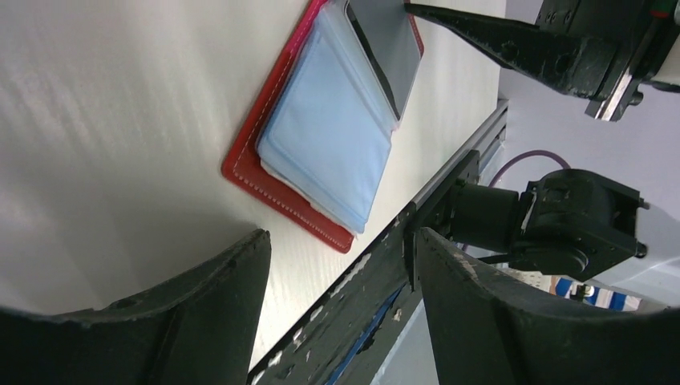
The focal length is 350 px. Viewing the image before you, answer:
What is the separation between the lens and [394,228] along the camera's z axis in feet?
0.87

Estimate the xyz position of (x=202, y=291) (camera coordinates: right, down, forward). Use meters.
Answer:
(-0.034, 0.023, 0.082)

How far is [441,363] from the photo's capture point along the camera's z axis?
0.11 meters

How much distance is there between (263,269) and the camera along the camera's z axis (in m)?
0.14

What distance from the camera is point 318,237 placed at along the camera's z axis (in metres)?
0.18

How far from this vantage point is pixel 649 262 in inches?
10.10

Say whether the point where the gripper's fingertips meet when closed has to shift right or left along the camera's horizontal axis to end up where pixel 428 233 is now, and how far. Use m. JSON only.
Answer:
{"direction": "right", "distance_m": 0.034}

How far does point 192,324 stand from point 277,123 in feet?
0.27

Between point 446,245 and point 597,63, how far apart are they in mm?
107

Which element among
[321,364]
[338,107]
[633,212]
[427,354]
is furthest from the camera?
[427,354]

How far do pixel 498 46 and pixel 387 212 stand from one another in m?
0.13

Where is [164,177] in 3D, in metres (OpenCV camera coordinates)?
(-0.058, -0.005, 0.110)

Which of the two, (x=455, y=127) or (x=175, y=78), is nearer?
(x=175, y=78)

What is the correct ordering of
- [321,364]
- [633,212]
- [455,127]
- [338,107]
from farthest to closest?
[455,127] > [633,212] > [321,364] > [338,107]

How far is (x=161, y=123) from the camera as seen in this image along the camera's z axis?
0.350ft

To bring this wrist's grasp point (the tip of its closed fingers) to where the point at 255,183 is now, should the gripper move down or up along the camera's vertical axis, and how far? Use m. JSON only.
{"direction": "up", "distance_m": 0.023}

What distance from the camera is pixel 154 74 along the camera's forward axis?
10.2 cm

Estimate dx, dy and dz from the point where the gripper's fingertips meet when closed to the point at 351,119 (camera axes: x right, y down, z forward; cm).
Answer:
(0.5, -5.6, 2.6)

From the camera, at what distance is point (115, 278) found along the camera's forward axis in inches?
4.05

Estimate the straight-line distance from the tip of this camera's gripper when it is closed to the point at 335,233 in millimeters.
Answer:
45

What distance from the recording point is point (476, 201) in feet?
1.07

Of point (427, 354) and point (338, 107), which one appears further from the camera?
point (427, 354)

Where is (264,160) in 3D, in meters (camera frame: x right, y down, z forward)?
(-0.031, -0.013, 0.132)

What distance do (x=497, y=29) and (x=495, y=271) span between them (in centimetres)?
12.9

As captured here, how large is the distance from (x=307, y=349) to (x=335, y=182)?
99 mm

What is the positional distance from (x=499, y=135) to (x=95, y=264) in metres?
0.57

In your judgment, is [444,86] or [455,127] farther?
[455,127]
